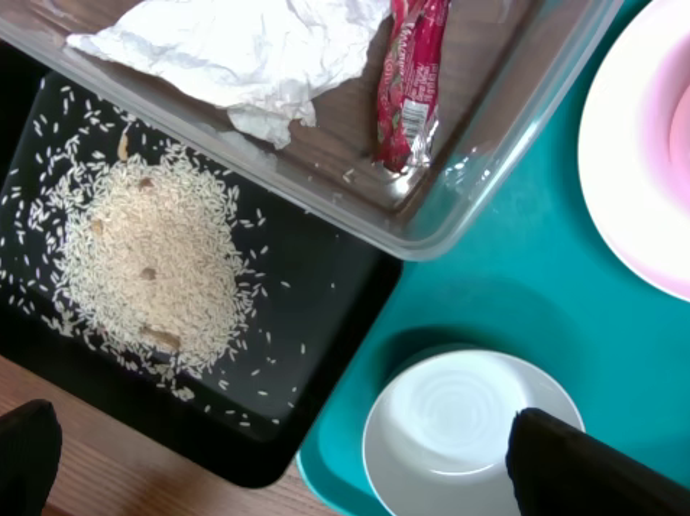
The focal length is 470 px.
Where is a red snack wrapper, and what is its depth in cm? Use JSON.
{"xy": [408, 86], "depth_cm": 24.1}
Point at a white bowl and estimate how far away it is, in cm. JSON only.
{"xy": [447, 406], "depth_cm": 30.4}
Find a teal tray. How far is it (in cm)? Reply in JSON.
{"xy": [531, 294], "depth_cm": 29.1}
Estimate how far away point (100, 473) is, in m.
0.351
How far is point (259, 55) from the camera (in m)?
0.246
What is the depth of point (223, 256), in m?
0.311
